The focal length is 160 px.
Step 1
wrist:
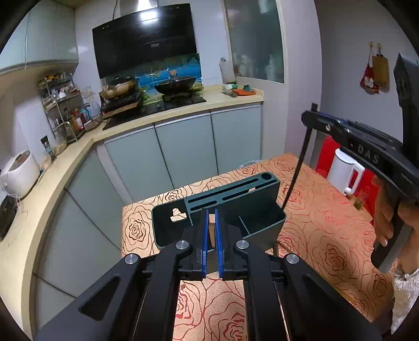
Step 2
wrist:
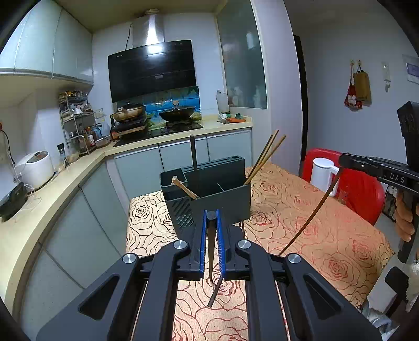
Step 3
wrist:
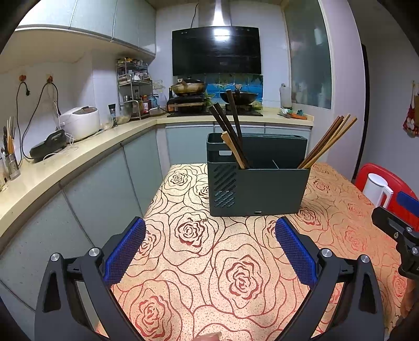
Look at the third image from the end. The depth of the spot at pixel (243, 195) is 24.0 centimeters.
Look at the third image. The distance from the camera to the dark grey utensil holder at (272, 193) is 30.8 centimeters.
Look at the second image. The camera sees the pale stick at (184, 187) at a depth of 32.2 centimeters.
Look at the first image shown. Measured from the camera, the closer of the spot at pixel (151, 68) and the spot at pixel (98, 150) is the spot at pixel (98, 150).
